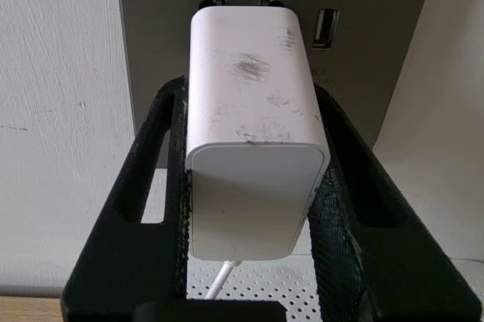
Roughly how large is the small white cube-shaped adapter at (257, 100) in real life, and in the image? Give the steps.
True size: about 7.1 cm
Edges: (257, 7), (257, 259)
Apparent size = 259 - 7 = 252 px
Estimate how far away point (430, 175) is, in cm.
18.5
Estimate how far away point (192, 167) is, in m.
0.10
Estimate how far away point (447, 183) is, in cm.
18.7
